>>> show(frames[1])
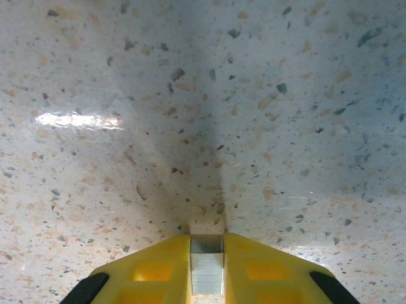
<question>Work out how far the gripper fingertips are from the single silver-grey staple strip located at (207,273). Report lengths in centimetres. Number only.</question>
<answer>1.1</answer>
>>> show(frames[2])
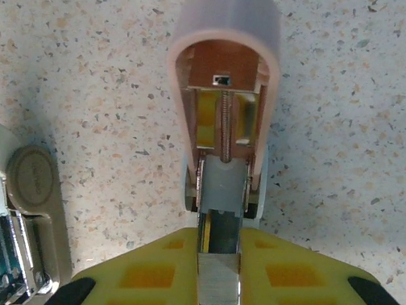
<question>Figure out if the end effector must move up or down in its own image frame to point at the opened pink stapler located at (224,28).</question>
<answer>up</answer>
